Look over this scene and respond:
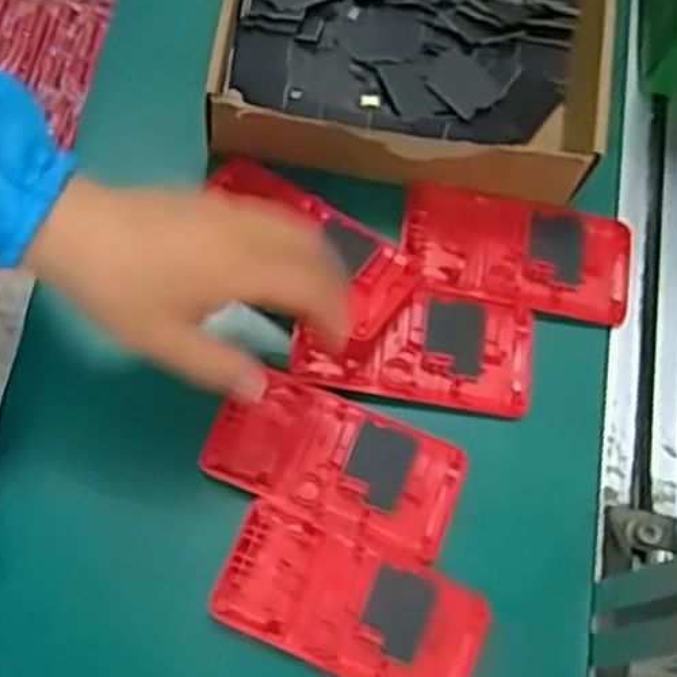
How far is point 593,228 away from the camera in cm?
52.1

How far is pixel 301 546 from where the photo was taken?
17.33 inches

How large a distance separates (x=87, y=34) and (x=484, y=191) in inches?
31.04

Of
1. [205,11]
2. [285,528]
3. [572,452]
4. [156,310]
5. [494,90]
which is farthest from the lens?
[205,11]

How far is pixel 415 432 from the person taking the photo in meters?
0.471

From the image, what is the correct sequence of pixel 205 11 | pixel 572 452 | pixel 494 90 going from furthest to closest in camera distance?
pixel 205 11, pixel 494 90, pixel 572 452

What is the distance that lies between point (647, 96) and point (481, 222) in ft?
0.429

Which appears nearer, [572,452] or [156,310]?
[156,310]

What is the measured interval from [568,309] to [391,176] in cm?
11.6

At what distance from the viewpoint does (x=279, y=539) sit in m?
0.440

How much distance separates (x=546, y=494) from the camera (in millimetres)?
479

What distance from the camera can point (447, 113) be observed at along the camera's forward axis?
527 millimetres

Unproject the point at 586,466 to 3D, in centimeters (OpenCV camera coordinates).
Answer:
(12.3, 6.5, 48.3)

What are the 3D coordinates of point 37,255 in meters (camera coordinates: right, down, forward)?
(-0.117, -0.033, 0.359)

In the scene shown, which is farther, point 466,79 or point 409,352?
point 466,79

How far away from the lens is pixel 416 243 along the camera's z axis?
0.500 m

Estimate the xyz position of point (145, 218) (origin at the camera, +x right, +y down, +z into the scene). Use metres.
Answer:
(-0.075, -0.047, 0.366)

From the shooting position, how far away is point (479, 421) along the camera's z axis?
1.616 feet

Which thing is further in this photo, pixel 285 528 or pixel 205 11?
pixel 205 11

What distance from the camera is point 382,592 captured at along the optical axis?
433 millimetres

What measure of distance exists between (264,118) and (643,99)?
22.6cm

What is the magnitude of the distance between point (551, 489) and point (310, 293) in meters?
0.182
